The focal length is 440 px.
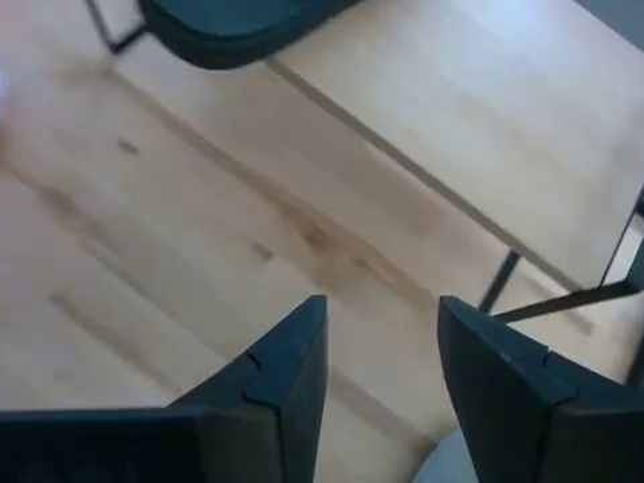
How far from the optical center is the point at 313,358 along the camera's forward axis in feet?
0.254

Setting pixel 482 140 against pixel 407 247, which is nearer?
pixel 482 140

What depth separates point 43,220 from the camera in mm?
349

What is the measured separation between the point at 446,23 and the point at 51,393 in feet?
1.203

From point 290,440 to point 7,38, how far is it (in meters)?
0.465

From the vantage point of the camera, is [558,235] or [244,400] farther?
[558,235]

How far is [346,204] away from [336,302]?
8.8 centimetres

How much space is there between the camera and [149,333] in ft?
1.101

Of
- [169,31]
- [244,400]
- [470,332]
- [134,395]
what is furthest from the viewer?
[134,395]

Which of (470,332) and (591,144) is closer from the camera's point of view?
(470,332)

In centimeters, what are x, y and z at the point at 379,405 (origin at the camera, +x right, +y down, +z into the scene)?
(4.5, 12.9, 34.3)

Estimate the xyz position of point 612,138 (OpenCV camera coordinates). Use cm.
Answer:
(19.1, -6.7, 27.3)

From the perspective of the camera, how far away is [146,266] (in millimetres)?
350

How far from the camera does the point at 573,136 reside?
0.882 feet

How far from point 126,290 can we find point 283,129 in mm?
189

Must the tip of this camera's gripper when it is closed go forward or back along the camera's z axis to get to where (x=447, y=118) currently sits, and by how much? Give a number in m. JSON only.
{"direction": "forward", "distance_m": 0.150}

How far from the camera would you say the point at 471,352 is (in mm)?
85

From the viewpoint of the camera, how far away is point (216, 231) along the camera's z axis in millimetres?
366

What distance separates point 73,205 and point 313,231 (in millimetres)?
190

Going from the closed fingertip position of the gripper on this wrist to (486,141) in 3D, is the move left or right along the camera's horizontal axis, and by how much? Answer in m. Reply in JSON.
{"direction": "right", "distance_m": 0.081}

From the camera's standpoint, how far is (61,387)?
31.7 centimetres

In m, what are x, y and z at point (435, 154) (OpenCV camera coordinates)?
(0.066, -0.050, 0.250)

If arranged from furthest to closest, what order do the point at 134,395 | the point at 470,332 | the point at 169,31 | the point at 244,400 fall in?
the point at 134,395
the point at 169,31
the point at 470,332
the point at 244,400

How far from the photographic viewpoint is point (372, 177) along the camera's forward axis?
400 millimetres

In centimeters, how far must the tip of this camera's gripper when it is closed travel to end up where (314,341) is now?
3.4

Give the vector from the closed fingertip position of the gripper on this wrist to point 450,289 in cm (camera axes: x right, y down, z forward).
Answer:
(9.5, 2.4, 27.1)

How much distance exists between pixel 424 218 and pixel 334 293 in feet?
0.360
